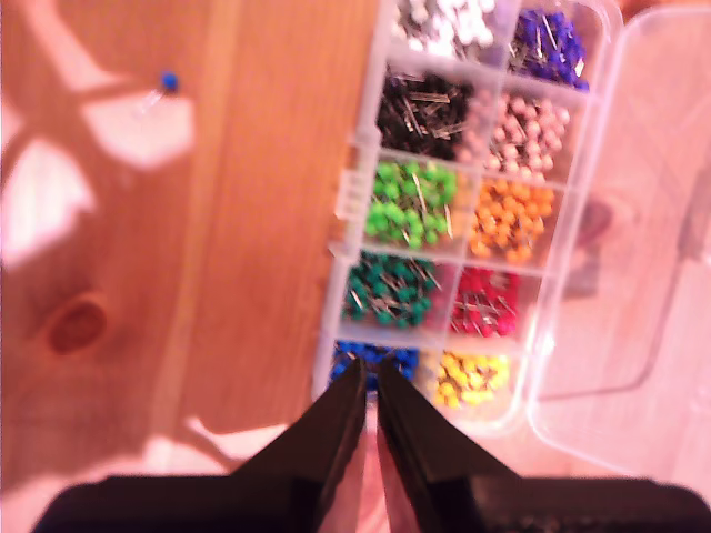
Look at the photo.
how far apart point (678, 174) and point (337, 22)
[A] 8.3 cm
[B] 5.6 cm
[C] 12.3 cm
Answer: [C]
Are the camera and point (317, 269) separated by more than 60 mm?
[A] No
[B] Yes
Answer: [B]
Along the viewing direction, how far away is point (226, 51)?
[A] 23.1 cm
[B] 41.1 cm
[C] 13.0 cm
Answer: [C]
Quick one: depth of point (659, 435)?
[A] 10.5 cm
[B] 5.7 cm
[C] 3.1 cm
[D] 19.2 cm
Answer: [D]
